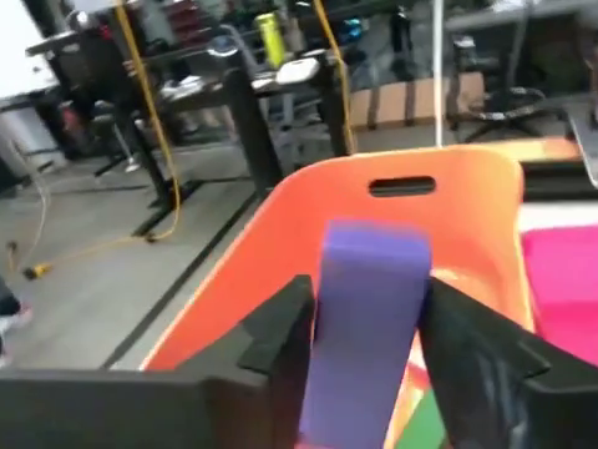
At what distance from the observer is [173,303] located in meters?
1.97

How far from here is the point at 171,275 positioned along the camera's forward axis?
220.3 cm

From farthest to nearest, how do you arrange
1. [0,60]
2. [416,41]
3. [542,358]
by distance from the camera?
[0,60]
[416,41]
[542,358]

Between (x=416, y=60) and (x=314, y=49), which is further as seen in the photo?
(x=416, y=60)

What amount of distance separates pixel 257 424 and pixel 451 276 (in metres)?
0.33

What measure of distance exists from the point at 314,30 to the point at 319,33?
9.4 cm

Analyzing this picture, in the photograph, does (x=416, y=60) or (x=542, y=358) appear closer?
(x=542, y=358)

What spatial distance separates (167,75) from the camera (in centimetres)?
259.4

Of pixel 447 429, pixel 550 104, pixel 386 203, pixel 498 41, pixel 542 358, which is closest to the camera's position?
pixel 542 358

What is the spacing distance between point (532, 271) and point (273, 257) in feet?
0.66

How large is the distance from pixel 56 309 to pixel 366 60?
291.6 cm

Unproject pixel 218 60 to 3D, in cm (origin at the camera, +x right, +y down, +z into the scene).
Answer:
(-32.2, -66.1, 164.7)

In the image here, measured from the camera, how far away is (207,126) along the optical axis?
3.92 m

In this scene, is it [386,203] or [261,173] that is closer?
[386,203]

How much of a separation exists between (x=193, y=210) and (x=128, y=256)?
528 mm

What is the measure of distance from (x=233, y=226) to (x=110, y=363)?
102.3 centimetres

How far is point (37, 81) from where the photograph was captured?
156.24 inches

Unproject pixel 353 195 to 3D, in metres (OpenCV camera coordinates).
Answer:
(0.049, -0.026, 0.364)

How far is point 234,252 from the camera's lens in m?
0.27

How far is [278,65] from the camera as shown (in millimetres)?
1927

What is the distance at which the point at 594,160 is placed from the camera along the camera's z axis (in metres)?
0.43

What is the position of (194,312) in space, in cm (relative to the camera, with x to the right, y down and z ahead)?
(-5.9, 5.0, 23.2)

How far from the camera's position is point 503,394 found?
6.1 cm
